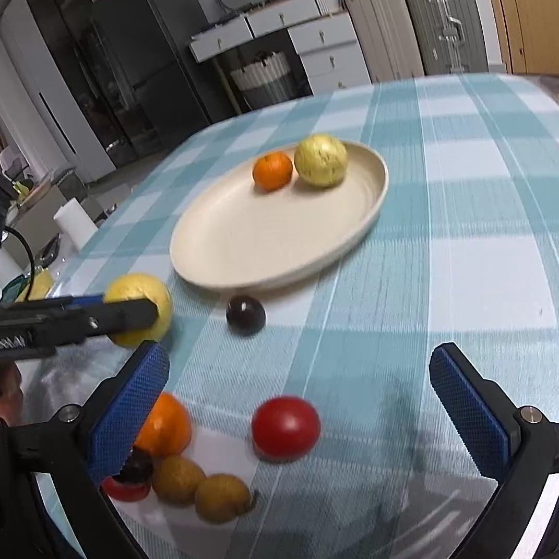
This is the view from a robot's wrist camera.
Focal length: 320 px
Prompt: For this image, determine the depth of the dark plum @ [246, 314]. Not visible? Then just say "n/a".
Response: About 0.189 m.

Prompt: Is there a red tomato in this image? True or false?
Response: True.

